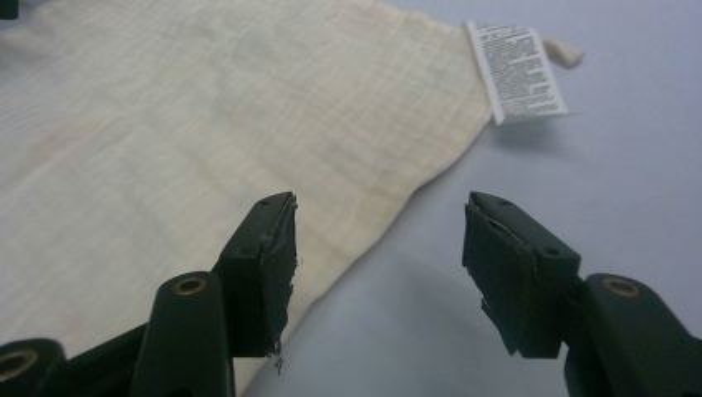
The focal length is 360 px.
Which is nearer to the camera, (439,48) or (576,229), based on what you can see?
(576,229)

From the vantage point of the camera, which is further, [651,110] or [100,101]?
[100,101]

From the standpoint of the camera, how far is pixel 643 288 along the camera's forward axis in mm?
63

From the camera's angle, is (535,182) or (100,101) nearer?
(535,182)

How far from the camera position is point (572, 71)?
18.0cm

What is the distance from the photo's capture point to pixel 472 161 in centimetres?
15.7

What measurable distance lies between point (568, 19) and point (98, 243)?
264mm

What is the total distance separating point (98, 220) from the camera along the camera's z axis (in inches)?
6.24

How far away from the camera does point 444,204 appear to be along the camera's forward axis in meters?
0.148

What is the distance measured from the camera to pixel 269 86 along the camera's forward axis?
19.2 centimetres

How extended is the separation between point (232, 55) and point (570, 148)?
18.2cm

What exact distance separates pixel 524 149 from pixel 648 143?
5.3 cm

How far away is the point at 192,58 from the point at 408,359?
7.77 inches

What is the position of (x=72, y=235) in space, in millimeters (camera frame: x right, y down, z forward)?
(-121, 16, 156)

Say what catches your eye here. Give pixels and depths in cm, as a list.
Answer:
- towel (206,124): 18.2 cm
- label (519,70): 18.2 cm

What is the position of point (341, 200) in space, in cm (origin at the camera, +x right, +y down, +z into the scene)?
(-0.4, 0.1, 15.2)

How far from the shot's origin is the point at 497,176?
15.2 cm

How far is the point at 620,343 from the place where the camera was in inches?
2.06
